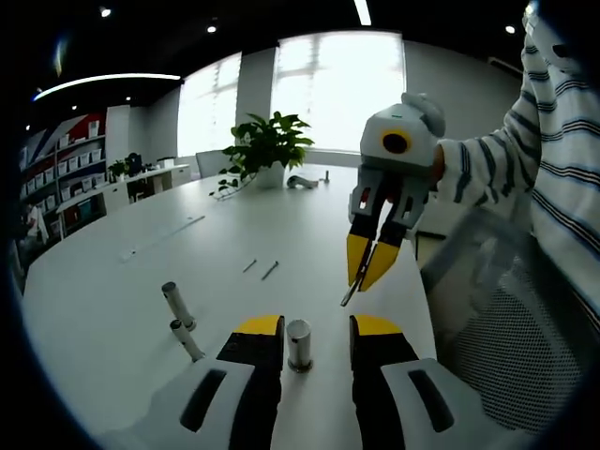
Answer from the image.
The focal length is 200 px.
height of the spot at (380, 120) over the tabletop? 22.3cm
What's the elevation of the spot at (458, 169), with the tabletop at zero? 19.2cm
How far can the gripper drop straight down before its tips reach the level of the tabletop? 9.5cm
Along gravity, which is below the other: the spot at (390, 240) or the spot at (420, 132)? the spot at (390, 240)
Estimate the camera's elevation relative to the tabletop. 19.5cm
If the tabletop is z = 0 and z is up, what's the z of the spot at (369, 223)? 12.8cm
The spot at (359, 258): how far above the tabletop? 10.4cm
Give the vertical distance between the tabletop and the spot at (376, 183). 16.1cm
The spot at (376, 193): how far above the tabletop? 15.3cm
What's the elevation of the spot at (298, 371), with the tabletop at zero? 0.0cm
